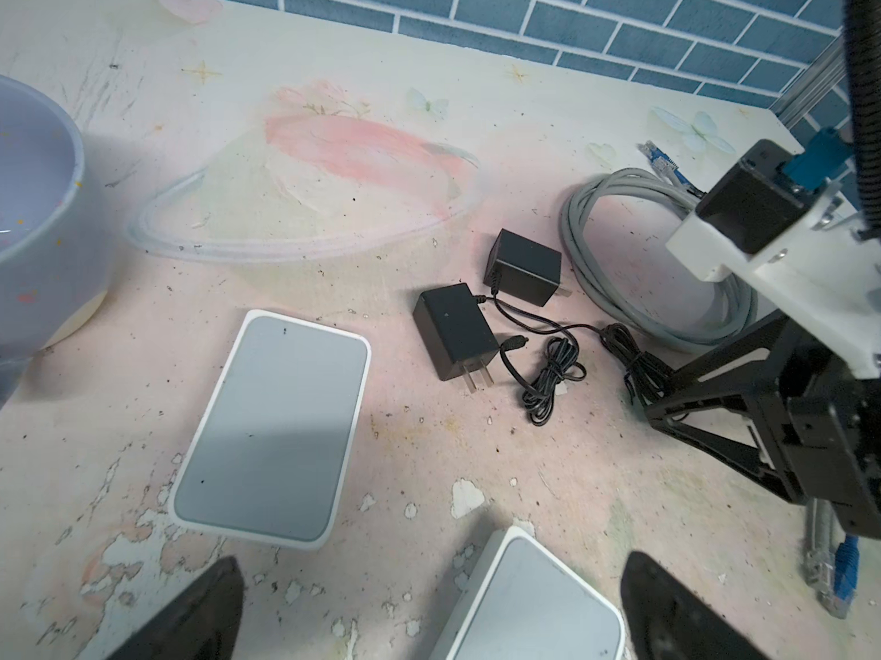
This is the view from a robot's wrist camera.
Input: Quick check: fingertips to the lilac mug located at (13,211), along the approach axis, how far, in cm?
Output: 15.6 cm
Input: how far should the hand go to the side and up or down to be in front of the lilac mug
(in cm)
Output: 21.9 cm to the left / 5.8 cm up
